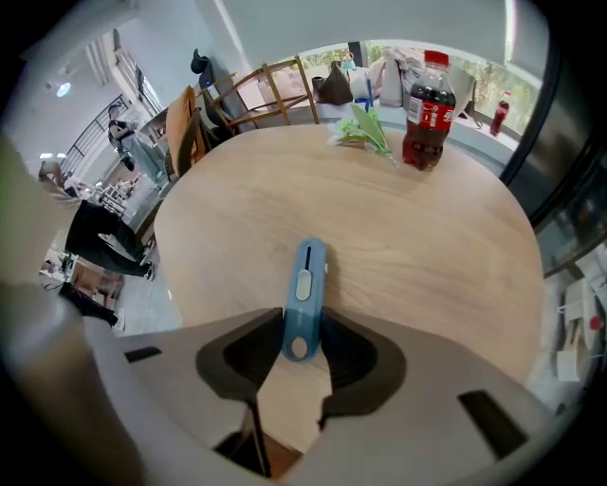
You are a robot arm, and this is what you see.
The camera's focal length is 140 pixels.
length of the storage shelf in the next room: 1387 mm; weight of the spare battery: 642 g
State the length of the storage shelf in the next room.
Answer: 1387 mm
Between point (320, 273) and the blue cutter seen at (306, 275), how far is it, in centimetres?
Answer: 1.1 cm.
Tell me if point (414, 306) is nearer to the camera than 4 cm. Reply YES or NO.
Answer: NO.
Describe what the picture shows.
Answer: A gripper is at a blue cutter on a pale round-edged table, with a red-labelled bottle of dark drink and a green item near the far edge, and chairs and people in the background.
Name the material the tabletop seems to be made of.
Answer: light-coloured wood
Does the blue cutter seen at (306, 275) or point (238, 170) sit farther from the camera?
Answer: Point (238, 170).
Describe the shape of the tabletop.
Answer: rounded, with curved edges
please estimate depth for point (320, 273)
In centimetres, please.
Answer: 11.6 cm.
